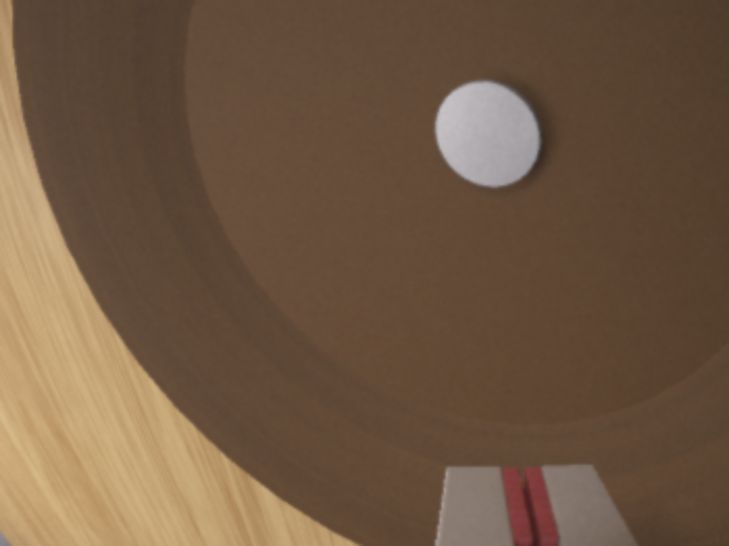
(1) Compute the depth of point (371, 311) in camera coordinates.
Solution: About 0.147 meters from the camera.
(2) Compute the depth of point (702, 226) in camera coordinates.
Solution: About 0.098 meters from the camera.
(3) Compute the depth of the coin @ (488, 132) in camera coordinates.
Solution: About 0.109 meters from the camera.
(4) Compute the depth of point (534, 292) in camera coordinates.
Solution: About 0.122 meters from the camera.
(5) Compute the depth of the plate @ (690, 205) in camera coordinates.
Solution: About 0.097 meters from the camera.
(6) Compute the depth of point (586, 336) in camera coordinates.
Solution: About 0.121 meters from the camera.
